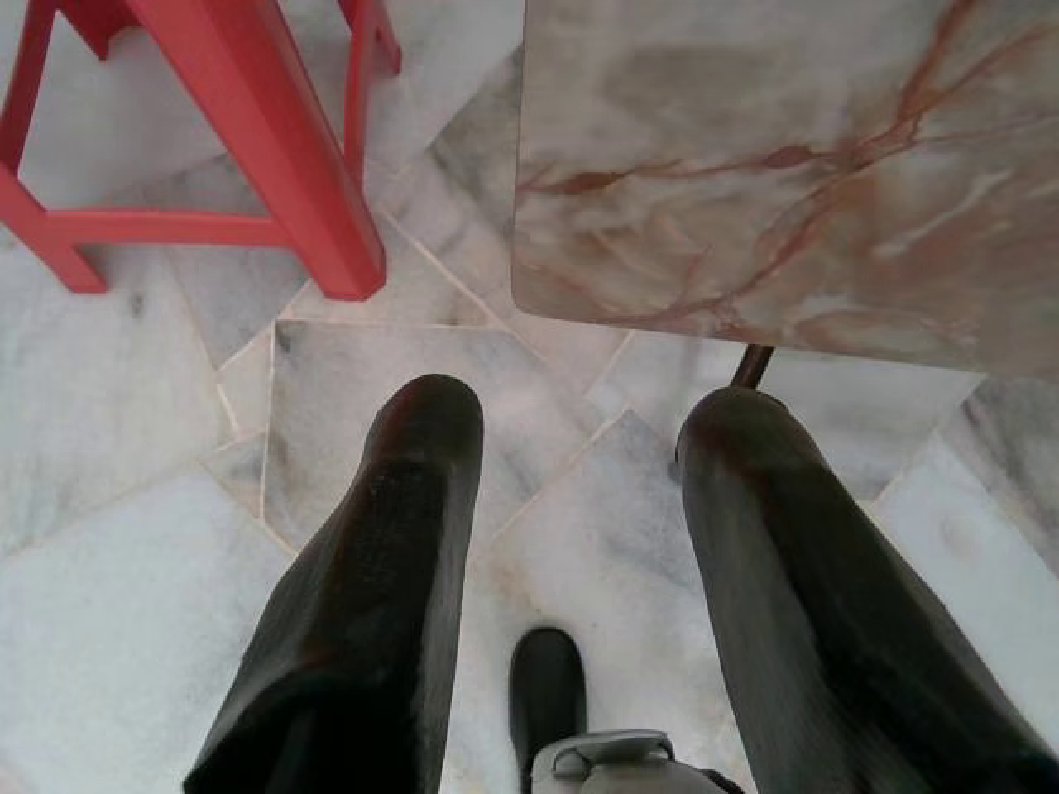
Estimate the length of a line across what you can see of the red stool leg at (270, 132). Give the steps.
Real span ~ 7.6 cm
Opposite edges: (236, 156), (318, 101)
Apparent span = sqrt((318 - 236)**2 + (156 - 101)**2) = 99 px
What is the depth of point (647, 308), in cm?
43.9
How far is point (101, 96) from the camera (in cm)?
79.1
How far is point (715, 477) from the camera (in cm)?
8.9
